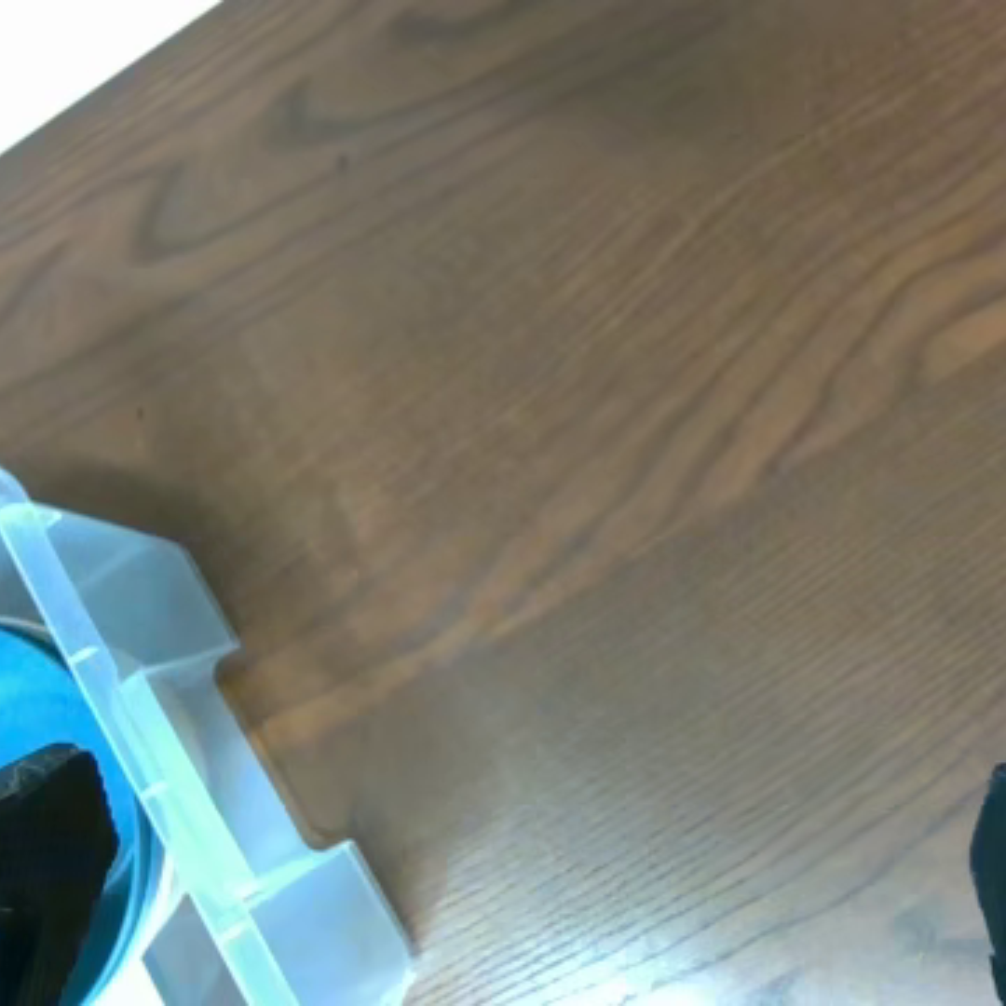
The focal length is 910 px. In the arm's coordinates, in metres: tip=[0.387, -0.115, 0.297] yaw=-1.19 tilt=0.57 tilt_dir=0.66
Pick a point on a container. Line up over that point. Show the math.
Container: at (286, 937)
Where the gripper would land: (655, 662)
Gap right in the picture ≈ -0.124 m
Gap up in the picture ≈ -0.091 m
Picture right, in the arm's axes = (cos(yaw), sin(yaw)) = (cos(-1.19), sin(-1.19)) = (0.372, -0.928)
Picture up, in the arm's axes = (-sin(yaw), cos(yaw)) = (0.928, 0.372)
Move = gap right * picture right + gap up * picture up = -0.124 * (0.372, -0.928) + (-0.091) * (0.928, 0.372) = (-0.131, 0.081) m
Target = tip + move = (0.387, -0.115) + (-0.131, 0.081) = (0.256, -0.034) m
Distance to move = sqrt((-0.131)^2 + 0.081^2) = 0.154 m
Already lined up (within 0.02 m)? 0.154 >= 0.02, so no
